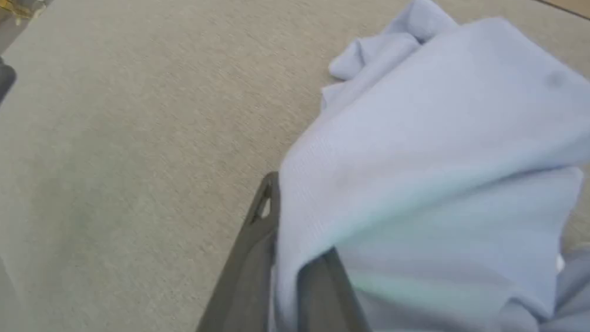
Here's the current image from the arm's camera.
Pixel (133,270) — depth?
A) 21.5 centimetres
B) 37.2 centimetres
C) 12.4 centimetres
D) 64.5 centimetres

A) 21.5 centimetres

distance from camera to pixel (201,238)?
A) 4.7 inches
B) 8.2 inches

B) 8.2 inches

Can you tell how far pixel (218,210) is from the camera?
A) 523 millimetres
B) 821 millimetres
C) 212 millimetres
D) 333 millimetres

C) 212 millimetres

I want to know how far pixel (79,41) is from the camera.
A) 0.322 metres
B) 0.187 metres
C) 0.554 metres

A) 0.322 metres

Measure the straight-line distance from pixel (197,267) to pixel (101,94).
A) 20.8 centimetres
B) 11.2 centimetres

A) 20.8 centimetres

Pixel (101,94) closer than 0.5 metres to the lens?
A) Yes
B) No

A) Yes

